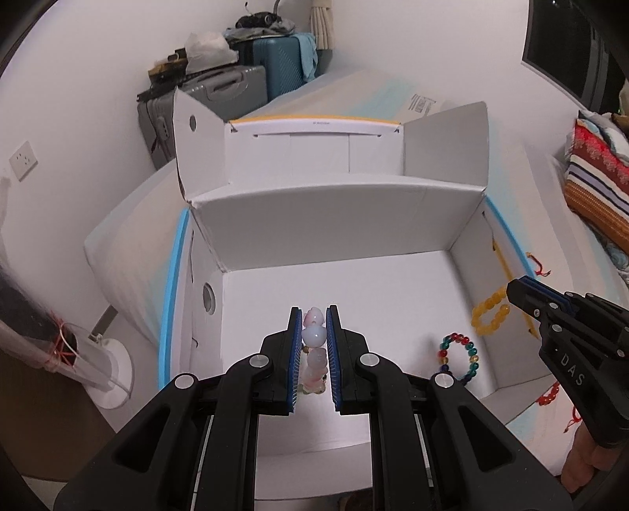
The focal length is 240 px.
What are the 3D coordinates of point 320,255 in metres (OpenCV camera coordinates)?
(0.010, -0.003, 0.297)

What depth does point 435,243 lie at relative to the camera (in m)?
0.31

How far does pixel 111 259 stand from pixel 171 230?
0.14 meters

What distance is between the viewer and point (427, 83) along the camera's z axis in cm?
86.0

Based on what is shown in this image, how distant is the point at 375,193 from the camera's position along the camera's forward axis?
0.23 metres

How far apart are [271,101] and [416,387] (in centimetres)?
99.0

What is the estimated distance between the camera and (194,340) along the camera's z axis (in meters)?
0.18

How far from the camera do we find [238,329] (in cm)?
25.5

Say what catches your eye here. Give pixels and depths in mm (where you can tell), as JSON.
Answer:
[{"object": "pink bead bracelet", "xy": [315, 338]}, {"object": "open white box", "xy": [393, 220], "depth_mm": 261}]

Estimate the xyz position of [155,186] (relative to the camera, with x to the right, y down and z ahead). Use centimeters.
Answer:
(-31.4, -14.2, 39.2)

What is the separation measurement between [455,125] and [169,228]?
0.45 m

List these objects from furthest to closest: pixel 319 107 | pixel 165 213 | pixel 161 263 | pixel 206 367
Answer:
pixel 319 107 → pixel 165 213 → pixel 161 263 → pixel 206 367

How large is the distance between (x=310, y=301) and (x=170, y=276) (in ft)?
0.54

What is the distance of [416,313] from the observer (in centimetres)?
27.1

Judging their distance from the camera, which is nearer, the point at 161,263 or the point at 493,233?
the point at 493,233

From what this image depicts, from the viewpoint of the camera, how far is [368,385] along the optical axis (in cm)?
6.7

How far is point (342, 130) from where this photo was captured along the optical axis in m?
0.40

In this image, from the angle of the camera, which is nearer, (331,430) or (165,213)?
(331,430)
